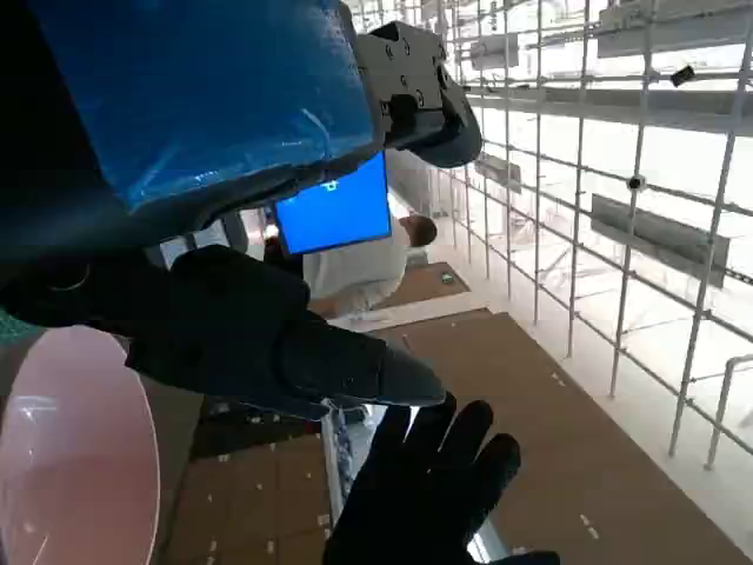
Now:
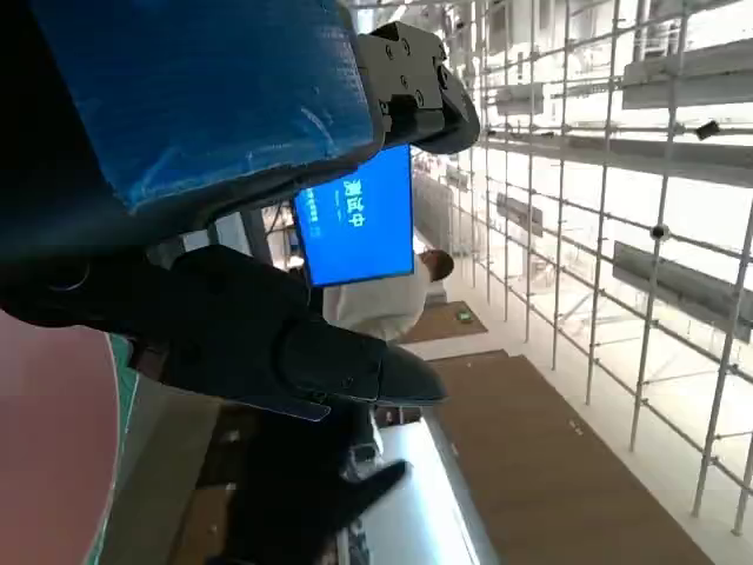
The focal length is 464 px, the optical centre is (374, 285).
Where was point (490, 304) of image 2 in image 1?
[471, 263]
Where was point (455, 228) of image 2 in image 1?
[434, 189]
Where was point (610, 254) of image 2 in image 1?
[588, 208]
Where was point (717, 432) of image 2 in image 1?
[691, 375]
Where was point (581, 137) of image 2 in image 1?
[557, 88]
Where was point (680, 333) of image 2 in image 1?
[657, 282]
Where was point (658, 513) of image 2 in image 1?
[637, 455]
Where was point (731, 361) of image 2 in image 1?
[705, 307]
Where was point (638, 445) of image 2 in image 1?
[618, 392]
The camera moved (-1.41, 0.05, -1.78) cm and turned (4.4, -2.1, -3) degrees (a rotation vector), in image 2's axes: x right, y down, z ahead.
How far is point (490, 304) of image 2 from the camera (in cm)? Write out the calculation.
In image 1: (471, 263)
Lens distortion: small
With the camera's turn undone = (471, 263) rotated by (-4.4, 2.1, 3) degrees = (489, 304)
Disparity in x = 489 - 490 = -1 px, too small to triangulate
Depth by eye ≈ 505.1 cm
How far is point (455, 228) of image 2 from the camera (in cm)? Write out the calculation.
In image 1: (434, 189)
Lens distortion: small
With the camera's turn undone = (434, 189) rotated by (-4.4, 2.1, 3) degrees = (455, 229)
Disparity in y = 229 - 228 = 1 px, too small to triangulate
Depth by eye ≈ 561.2 cm
